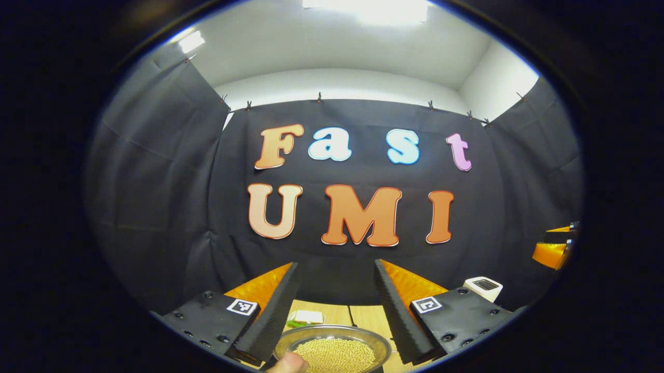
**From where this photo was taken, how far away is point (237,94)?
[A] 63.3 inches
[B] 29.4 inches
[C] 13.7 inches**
[A]

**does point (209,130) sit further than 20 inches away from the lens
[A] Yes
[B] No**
[A]

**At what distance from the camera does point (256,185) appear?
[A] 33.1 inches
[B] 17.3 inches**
[A]

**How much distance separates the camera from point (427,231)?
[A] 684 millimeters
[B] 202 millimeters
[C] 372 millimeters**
[A]

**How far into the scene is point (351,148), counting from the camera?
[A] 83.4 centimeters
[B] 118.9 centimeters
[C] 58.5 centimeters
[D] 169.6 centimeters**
[A]

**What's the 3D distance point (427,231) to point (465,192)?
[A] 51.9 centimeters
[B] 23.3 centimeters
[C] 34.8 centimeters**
[C]

